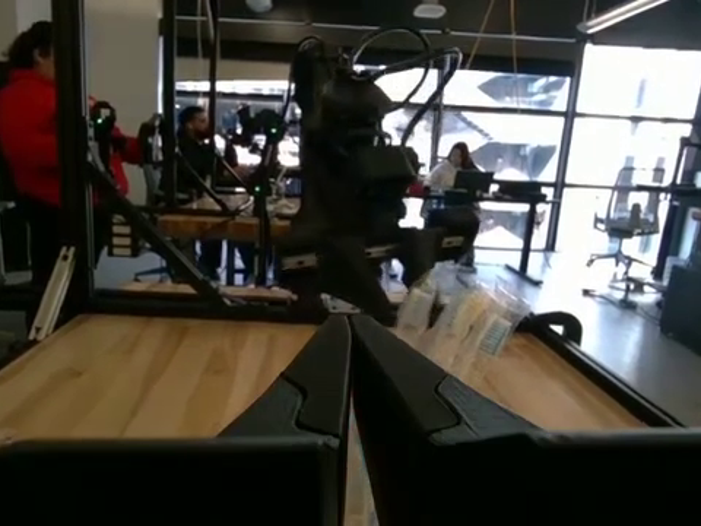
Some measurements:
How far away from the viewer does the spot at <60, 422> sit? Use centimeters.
Depth: 43.8cm.
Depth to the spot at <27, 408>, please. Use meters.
Around 0.456m.
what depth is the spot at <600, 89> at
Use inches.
It's roughly 165.8in from the lens.
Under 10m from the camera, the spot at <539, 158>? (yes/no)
yes
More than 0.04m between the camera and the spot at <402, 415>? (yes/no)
yes
